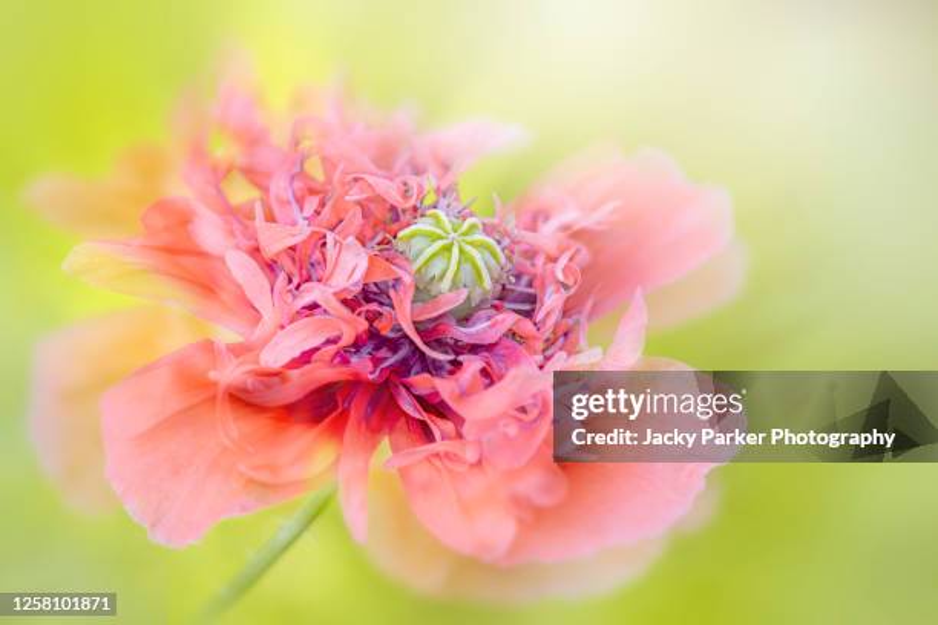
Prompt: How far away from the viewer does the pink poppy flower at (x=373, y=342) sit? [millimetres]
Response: 210 millimetres.

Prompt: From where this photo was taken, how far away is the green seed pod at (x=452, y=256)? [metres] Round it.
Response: 0.21 metres.

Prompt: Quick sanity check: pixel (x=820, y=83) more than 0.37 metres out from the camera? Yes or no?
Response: No.

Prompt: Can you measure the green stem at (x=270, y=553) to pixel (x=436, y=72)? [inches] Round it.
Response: 4 inches.

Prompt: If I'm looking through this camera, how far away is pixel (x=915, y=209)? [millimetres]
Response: 253 millimetres.

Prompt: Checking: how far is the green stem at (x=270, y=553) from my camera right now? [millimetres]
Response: 230 millimetres.

